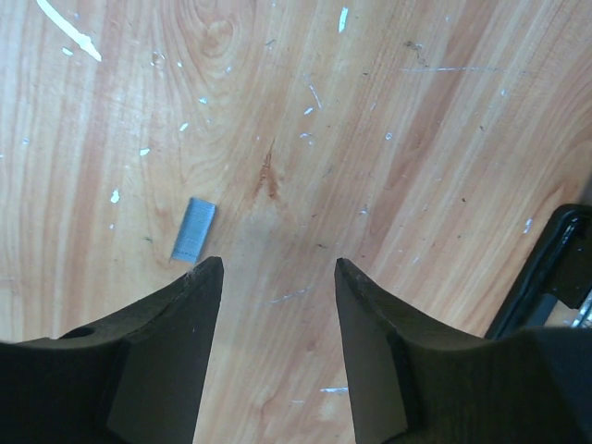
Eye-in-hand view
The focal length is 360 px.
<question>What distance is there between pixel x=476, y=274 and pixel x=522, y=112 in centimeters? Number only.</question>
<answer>9.4</answer>
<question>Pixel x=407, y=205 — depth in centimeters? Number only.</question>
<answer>18.6</answer>
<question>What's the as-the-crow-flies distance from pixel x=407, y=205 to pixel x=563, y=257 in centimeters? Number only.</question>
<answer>9.8</answer>
